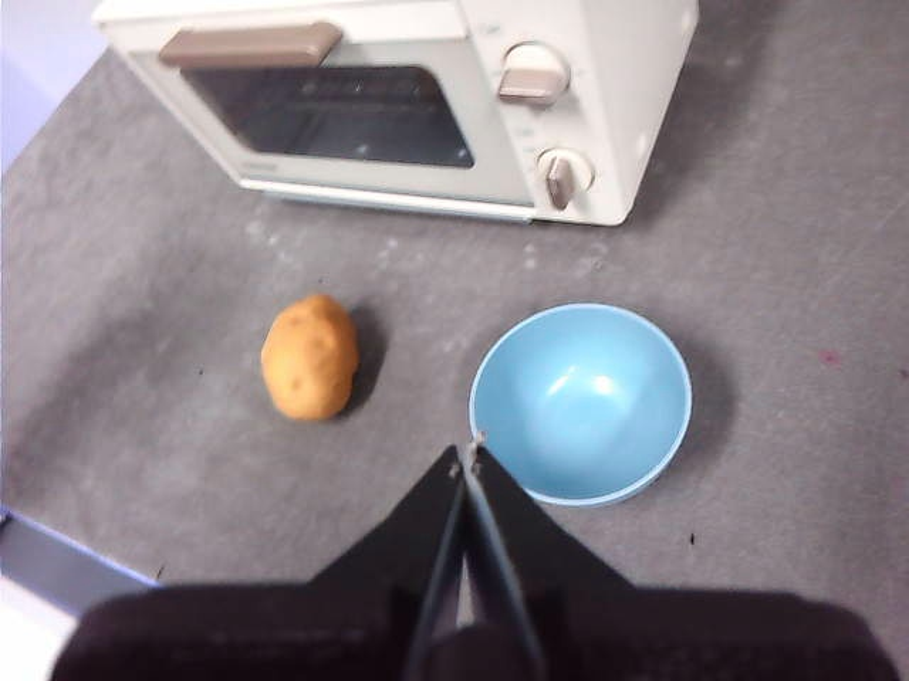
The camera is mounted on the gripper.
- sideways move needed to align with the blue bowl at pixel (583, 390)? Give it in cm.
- 7.5 centimetres right
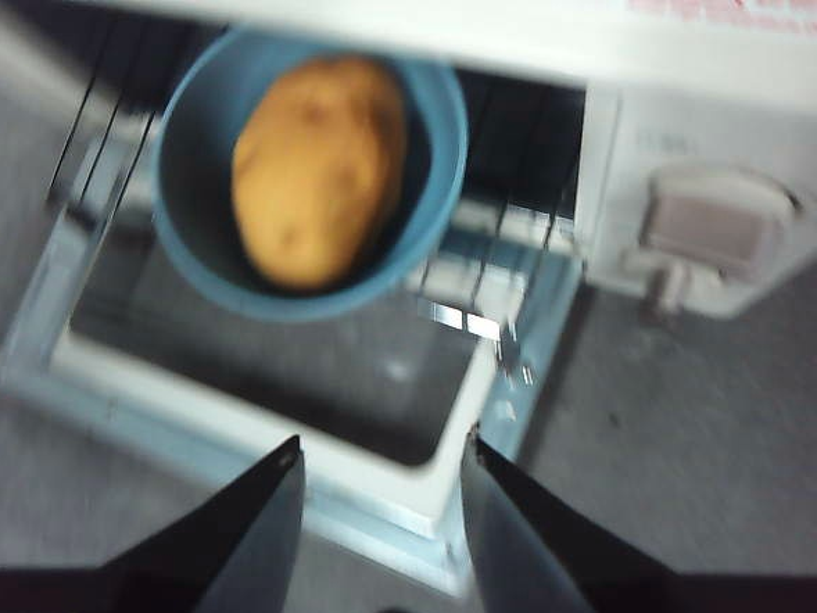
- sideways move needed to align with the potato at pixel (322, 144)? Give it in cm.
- 2.1 centimetres left
